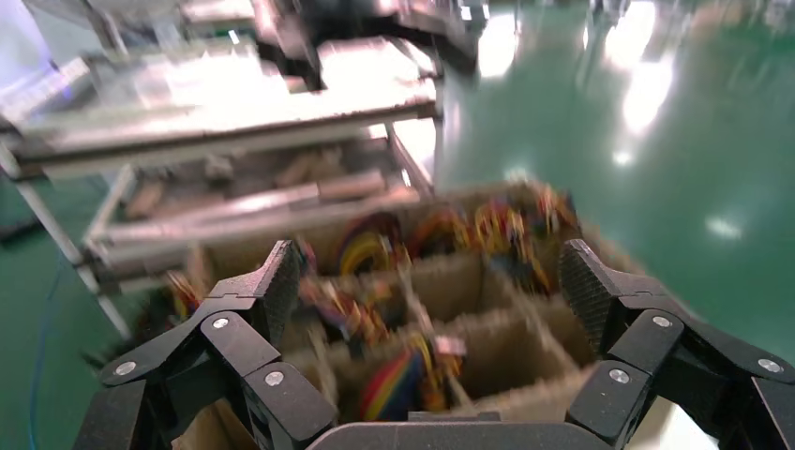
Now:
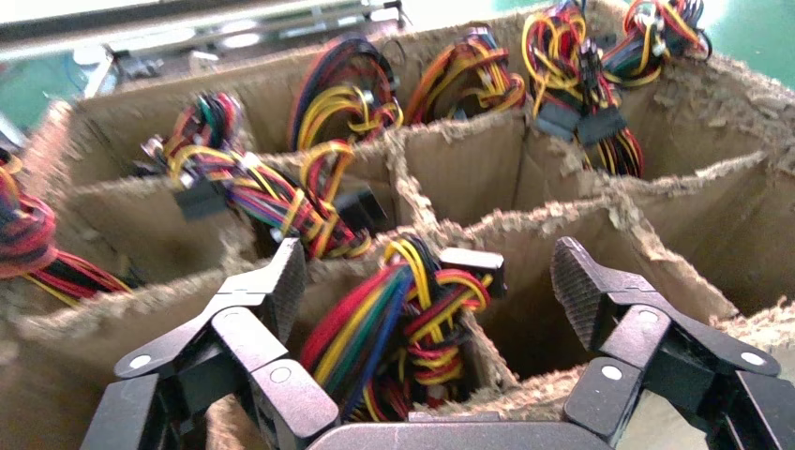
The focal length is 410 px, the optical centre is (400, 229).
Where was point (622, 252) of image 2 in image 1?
[533, 341]
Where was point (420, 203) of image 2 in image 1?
[420, 309]
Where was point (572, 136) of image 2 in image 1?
[508, 272]
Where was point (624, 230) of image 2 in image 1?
[533, 329]
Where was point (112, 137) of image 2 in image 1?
[221, 263]
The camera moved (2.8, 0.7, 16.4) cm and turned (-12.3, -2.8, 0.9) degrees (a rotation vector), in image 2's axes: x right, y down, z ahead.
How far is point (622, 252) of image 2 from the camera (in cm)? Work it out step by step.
In image 1: (533, 341)
Lens distortion: small
Corrected for the turn = (533, 341) rotated by (12.3, 2.8, -0.9) degrees = (552, 249)
Disparity in x = 552 − 622 = -70 px
Pixels from centre = 552 − 400 = 152 px
Depth = (focal length × move right − pixels from centre × move ahead) / disparity = (410 × 2.8 − 152 × 16.4) / (-70) = (1148 − 2492.8) / (-70) = -1344.8 / (-70) = 19.2 cm
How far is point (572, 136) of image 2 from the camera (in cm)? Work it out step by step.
In image 1: (508, 272)
Lens distortion: small
Corrected for the turn = (508, 272) rotated by (12.3, 2.8, -0.9) degrees = (530, 182)
Disparity in y = 182 − 136 = 46 px
Pixels from centre = 182 − 229 = -47 px
Depth = (focal length × move down − pixels from centre × move ahead) / disparity = (410 × 0.7 − (-47) × 16.4) / 46 = (287 − (-770.8)) / 46 = 1057.8 / 46 = 23.0 cm
